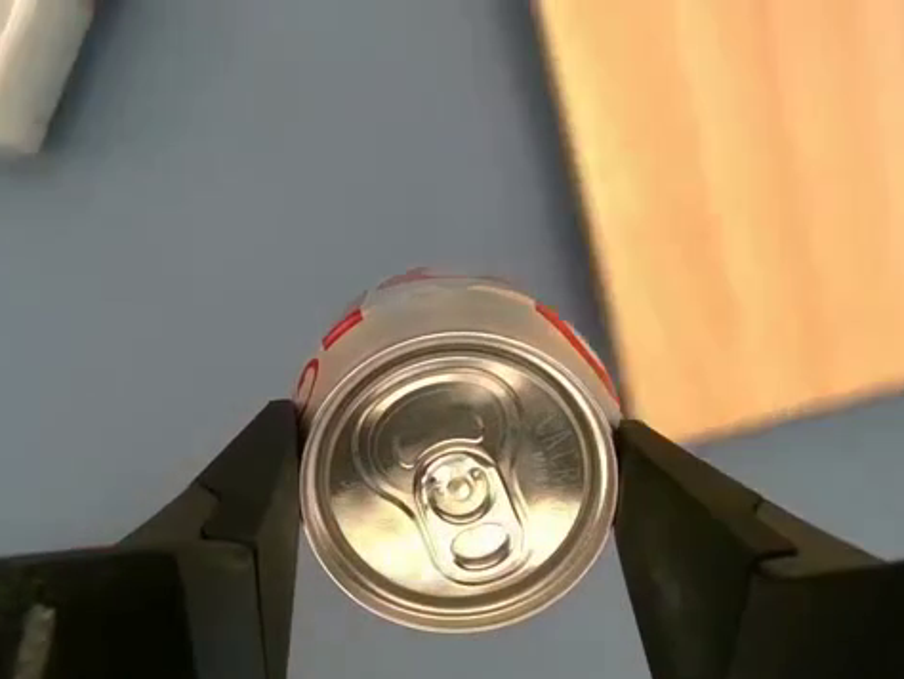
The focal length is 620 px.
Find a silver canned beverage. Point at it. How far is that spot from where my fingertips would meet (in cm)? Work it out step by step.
Where the fingertips would meet: pixel (468, 450), depth ~ 10.9 cm
Silver canned beverage: pixel (458, 401), depth ~ 9.8 cm
Ahead = object depth - fingertip depth = 9.8 - 10.9 = -1.1 cm
Right of the fingertips ~ -0.3 cm
Down from the fingertips ~ -1.0 cm
Total distance = sqrt(ahead**2 + right**2 + down**2) = sqrt((-1.1)**2 + (-0.3)**2 + (-1.0)**2) = 1.5 cm
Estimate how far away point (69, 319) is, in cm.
28.2
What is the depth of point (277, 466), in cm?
8.3
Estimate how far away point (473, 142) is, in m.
0.274
